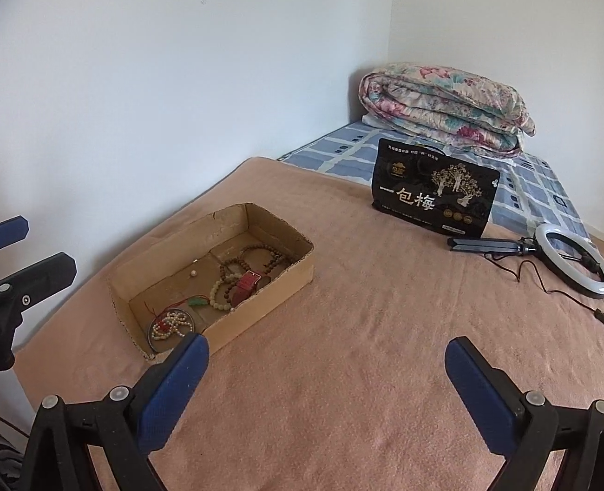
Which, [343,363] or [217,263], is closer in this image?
[343,363]

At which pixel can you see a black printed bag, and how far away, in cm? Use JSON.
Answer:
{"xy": [433, 189], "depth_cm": 47.2}

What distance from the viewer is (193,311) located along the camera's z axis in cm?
35.5

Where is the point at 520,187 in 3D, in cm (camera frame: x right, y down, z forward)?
(72.3, -20.0, 73.6)

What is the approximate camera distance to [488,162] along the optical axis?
88.7 cm

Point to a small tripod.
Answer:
(572,260)

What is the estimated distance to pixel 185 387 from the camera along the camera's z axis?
0.281 feet

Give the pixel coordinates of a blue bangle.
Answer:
(170,326)

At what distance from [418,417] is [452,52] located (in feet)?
5.069

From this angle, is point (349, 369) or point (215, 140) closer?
point (349, 369)

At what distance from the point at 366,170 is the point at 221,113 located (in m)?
0.398

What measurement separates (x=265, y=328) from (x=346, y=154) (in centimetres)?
65.8

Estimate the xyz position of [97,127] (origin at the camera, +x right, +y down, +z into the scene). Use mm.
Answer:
(-339, -191, 349)

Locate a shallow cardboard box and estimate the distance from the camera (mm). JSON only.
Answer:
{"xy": [276, 293], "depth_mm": 346}

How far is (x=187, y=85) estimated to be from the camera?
1.542 feet

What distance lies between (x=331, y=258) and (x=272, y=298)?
0.456 feet

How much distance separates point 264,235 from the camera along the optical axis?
1.504ft

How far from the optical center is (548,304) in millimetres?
346

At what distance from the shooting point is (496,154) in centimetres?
90.5

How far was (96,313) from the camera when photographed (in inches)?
13.72

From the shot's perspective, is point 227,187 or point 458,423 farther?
point 227,187
